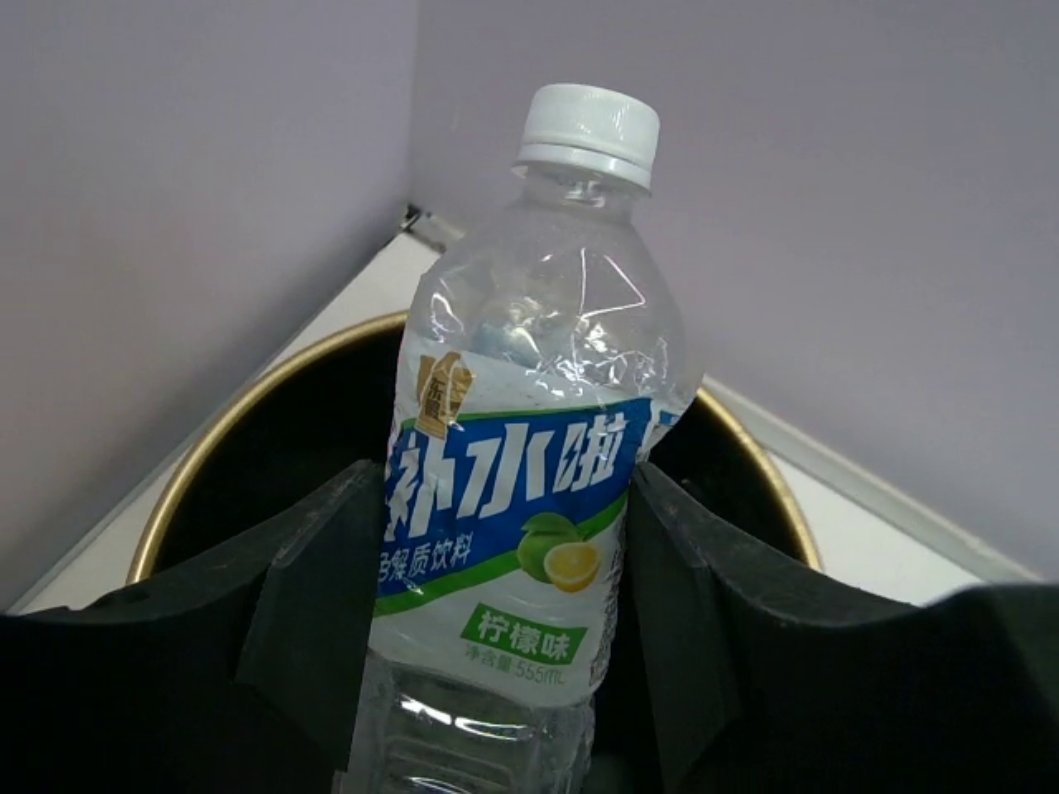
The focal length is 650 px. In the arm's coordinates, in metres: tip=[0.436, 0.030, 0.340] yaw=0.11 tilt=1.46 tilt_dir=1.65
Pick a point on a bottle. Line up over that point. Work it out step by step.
Bottle: pixel (541, 368)
Going straight down, the gripper lands at: (508, 476)
Offset right in the picture ≈ 0.000 m
Offset up in the picture ≈ 0.009 m
Picture right, in the arm's axes = (cos(yaw), sin(yaw)) = (cos(0.11), sin(0.11)) = (0.994, 0.110)
Picture up, in the arm's axes = (-sin(yaw), cos(yaw)) = (-0.110, 0.994)
Move = offset right × picture right + offset up × picture up = 0.000 × (0.994, 0.110) + 0.009 × (-0.110, 0.994) = (-0.001, 0.009) m
Target = tip + move = (0.436, 0.030) + (-0.001, 0.009) = (0.435, 0.039) m
Distance to move = √((-0.001)² + 0.009²) = 0.009 m
Lined up before moving (within 0.02 m)? 0.009 < 0.02, so yes
